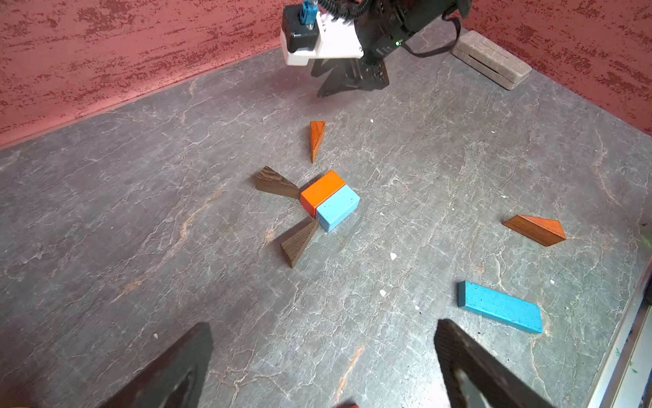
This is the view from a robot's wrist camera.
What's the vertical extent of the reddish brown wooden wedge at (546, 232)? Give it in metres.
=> Around 0.031m
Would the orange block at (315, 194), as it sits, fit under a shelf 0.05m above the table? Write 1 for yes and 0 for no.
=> 1
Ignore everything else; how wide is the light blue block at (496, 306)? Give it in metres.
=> Around 0.033m
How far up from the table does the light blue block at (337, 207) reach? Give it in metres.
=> Around 0.029m
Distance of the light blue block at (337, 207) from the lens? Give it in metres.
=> Around 0.304m
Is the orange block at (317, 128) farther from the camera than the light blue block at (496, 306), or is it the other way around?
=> The orange block
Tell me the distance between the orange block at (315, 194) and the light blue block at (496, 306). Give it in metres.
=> Around 0.254m
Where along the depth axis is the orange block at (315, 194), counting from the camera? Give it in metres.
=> Around 0.309m
